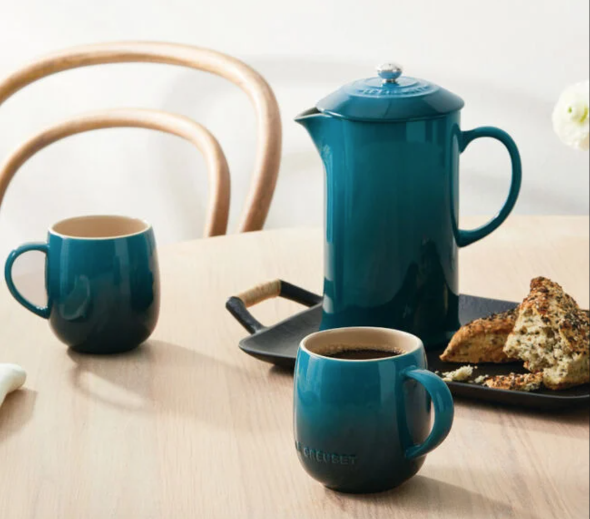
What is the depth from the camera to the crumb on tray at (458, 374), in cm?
152.0
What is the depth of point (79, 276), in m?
1.60
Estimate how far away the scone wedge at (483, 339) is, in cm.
154.4
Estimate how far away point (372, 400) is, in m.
1.37
